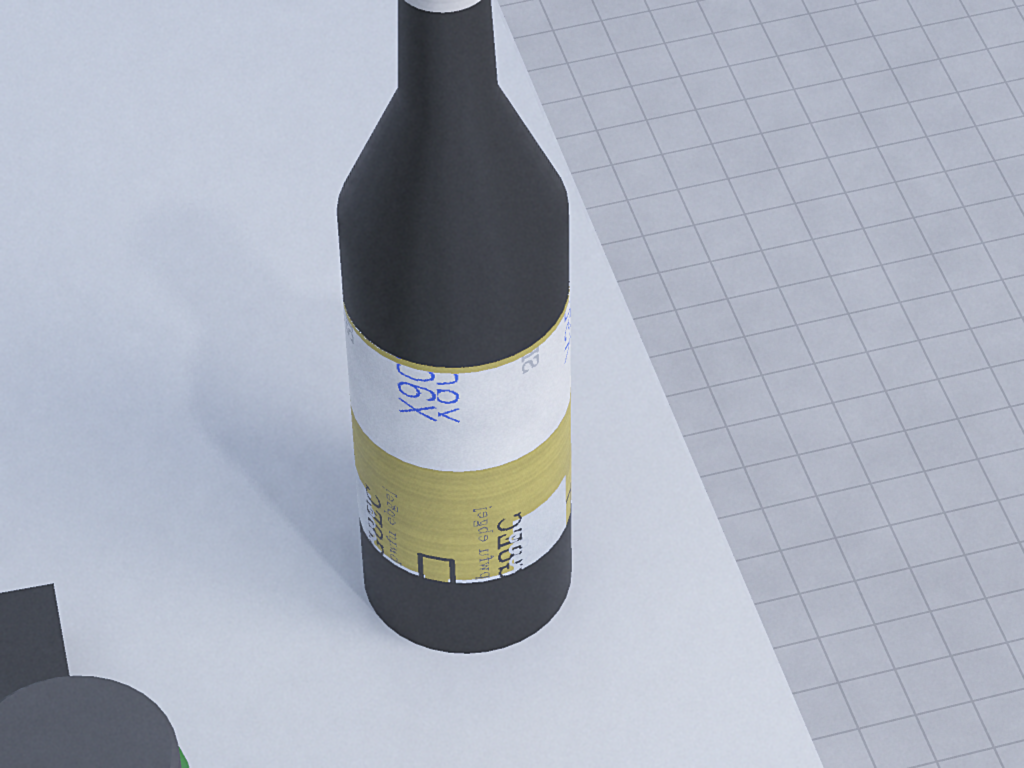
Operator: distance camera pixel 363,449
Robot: Pixel 363,449 appears at a camera distance of 4.1 ft.
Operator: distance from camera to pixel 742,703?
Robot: In this image, the depth of pixel 742,703 is roughly 4.2 ft.
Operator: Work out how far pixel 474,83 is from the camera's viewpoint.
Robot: Pixel 474,83 lies at roughly 3.7 ft from the camera.
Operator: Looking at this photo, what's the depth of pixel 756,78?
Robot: The scene depth at pixel 756,78 is 8.3 ft.
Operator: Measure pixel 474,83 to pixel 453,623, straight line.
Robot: The actual distance between pixel 474,83 and pixel 453,623 is close to 0.8 ft.
